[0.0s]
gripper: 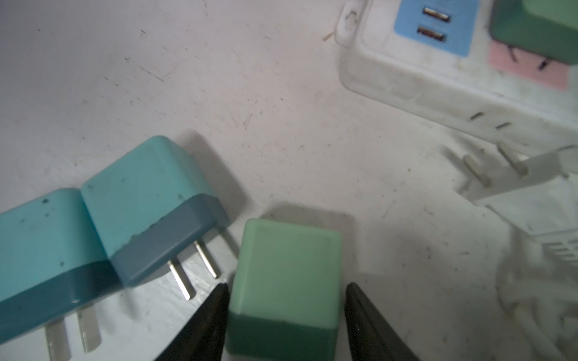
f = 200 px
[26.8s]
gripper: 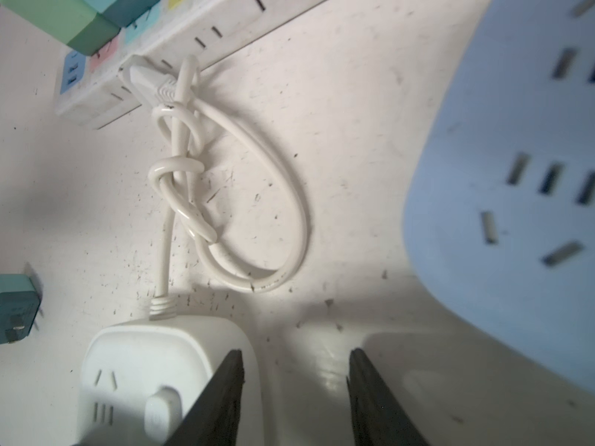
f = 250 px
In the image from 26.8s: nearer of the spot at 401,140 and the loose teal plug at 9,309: spot at 401,140
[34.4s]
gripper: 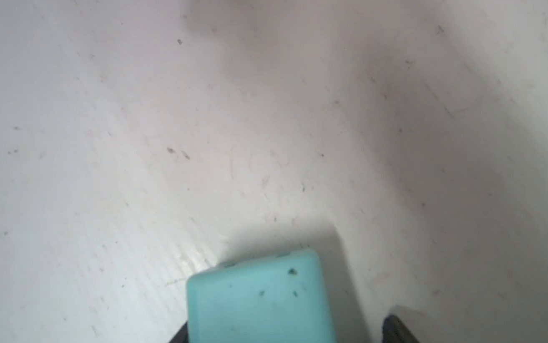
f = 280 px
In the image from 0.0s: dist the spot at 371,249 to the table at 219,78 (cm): 12.0
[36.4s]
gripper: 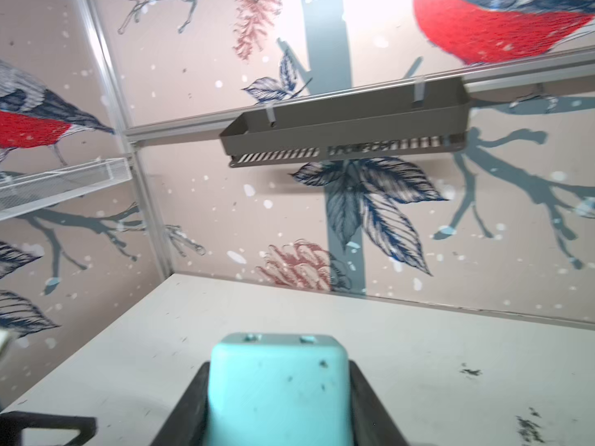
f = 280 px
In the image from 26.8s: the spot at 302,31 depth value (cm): 12.9
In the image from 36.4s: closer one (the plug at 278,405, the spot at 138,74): plug at 278,405
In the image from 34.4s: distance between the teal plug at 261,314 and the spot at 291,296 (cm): 0.9
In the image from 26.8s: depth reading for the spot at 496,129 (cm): 6.2
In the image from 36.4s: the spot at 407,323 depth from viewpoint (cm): 57.6
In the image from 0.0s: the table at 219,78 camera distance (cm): 11.7
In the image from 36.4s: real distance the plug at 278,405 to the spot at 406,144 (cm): 41.6
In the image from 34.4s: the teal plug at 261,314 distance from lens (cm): 7.5
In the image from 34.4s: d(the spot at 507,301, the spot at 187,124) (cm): 12.9
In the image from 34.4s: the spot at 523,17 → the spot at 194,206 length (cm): 14.5
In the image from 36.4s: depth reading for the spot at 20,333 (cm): 55.9
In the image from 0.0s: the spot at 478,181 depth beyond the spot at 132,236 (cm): 2.4
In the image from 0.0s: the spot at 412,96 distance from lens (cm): 10.0
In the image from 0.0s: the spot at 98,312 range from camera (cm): 9.6
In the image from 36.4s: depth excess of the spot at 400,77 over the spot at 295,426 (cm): 44.6
